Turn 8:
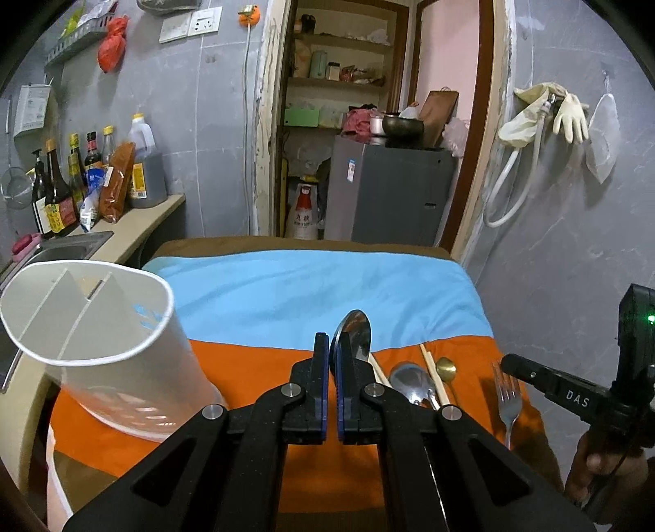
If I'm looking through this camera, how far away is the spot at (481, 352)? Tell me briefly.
It's 25 cm away.
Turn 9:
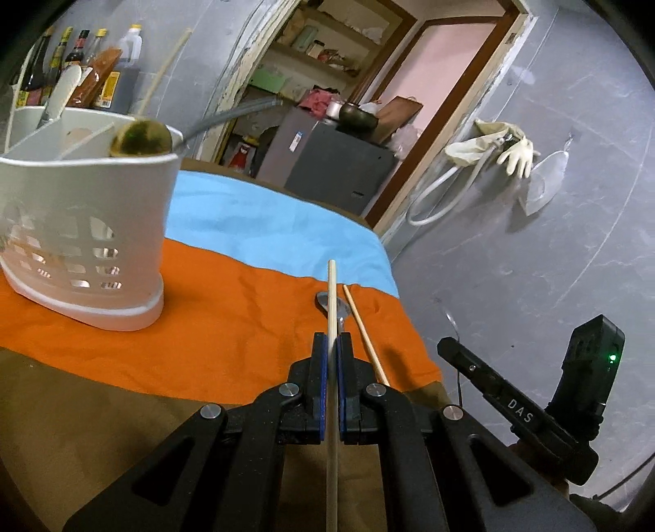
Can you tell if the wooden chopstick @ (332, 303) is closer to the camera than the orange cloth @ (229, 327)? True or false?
True.
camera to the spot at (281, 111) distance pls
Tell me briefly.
156 cm, roughly.
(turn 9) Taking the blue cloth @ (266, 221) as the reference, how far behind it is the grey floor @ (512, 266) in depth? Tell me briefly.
Close to 32 cm.
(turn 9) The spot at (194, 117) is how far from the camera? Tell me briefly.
Maybe 50 cm.
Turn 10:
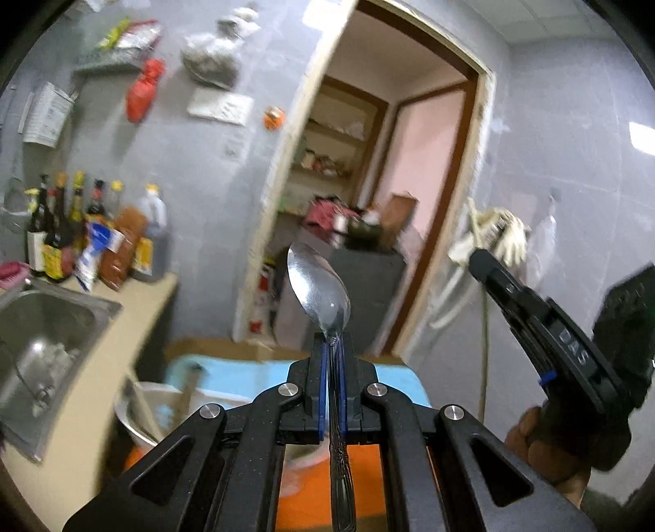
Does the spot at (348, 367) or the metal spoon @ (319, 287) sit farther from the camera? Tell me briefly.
The metal spoon @ (319, 287) sits farther back.
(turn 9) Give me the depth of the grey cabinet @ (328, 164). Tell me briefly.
109 cm.
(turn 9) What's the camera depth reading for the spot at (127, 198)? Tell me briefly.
8 cm or so.
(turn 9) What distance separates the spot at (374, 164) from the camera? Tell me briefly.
Roughly 117 cm from the viewpoint.
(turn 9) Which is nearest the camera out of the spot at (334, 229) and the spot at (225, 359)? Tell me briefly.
The spot at (225, 359), I think.
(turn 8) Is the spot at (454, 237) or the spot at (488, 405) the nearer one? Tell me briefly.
That would be the spot at (488, 405).
